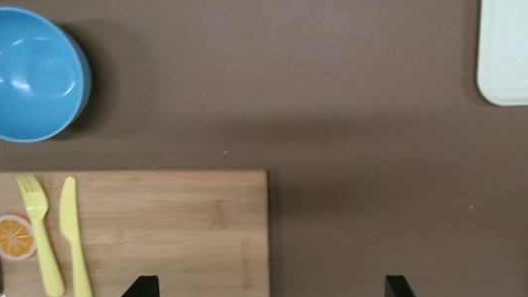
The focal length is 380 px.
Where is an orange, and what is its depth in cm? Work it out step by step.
Location: (10, 233)
Opposite edges: (7, 214), (14, 260)
Apparent size = sqrt((14 - 7)^2 + (260 - 214)^2) = 47 px
Physical size: about 5.8 cm
Depth = focal length * physical size / apparent size = 380 * 5.8 / 47 = 46.9 cm
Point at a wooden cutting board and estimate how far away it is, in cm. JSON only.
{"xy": [188, 228], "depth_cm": 45.8}
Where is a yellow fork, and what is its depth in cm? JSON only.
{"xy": [34, 196], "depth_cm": 44.0}
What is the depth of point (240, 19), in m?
0.427
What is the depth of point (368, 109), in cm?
44.8
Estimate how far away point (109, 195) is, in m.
0.449
